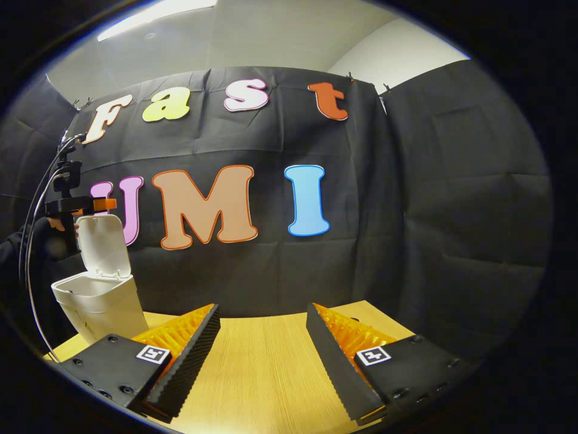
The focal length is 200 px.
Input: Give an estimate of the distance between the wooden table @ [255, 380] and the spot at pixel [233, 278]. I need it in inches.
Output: Approx. 16.4 inches.
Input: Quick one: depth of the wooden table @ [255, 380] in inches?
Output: Approx. 11.9 inches.
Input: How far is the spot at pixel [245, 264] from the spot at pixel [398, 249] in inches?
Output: Approx. 26.7 inches.
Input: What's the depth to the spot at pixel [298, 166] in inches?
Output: Approx. 28.4 inches.
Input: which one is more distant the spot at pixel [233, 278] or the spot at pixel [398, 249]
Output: The spot at pixel [398, 249].
